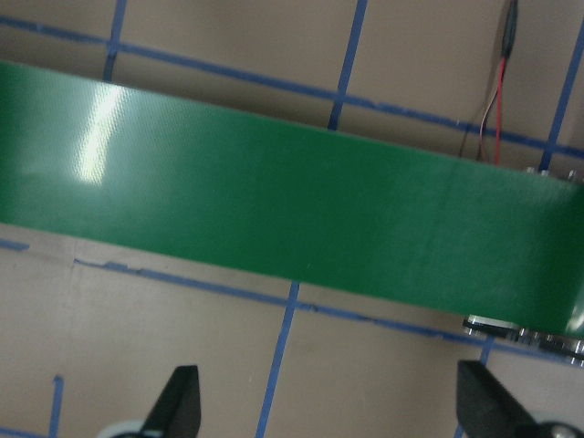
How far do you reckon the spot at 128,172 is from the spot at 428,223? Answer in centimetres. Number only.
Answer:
28.8
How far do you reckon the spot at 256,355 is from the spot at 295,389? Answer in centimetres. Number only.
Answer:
6.3
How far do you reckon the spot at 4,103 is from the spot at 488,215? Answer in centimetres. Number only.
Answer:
46.3
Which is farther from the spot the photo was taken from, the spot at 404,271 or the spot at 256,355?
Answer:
spot at 256,355
